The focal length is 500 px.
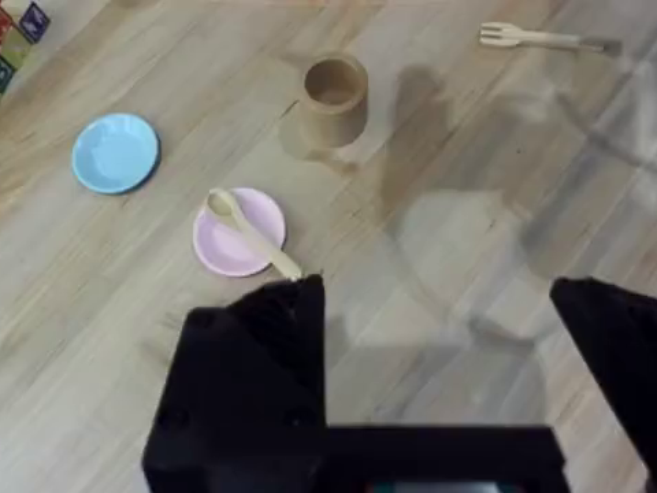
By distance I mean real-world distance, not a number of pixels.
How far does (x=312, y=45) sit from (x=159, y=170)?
190mm

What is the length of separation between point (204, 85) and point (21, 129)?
0.593ft

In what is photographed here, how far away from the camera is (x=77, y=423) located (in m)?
0.397

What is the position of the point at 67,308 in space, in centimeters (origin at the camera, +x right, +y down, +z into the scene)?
(-22.3, 5.3, 42.5)

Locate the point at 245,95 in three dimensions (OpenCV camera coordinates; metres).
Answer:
(-0.079, -0.144, 0.475)

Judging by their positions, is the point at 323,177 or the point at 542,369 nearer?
the point at 542,369

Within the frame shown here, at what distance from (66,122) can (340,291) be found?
1.015 feet

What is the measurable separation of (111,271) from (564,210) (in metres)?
0.393

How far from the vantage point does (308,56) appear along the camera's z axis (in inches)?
18.98

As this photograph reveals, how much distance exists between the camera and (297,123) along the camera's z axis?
0.463m

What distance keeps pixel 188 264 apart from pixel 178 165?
0.096 metres

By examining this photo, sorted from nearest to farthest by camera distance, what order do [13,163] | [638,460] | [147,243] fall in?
1. [638,460]
2. [147,243]
3. [13,163]

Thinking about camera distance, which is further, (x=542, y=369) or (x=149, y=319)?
(x=149, y=319)

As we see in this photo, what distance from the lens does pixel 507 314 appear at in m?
0.404

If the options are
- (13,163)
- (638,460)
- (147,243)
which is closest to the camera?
(638,460)

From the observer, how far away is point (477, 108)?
457 millimetres

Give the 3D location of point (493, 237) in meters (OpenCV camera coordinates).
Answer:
(0.139, -0.007, 0.422)

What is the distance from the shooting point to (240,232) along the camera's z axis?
0.430 meters

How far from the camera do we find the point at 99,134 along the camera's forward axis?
0.463 metres

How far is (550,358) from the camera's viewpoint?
1.290ft

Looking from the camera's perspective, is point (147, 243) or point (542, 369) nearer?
point (542, 369)

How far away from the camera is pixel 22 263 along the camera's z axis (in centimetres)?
43.9

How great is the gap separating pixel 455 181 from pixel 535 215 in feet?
0.241
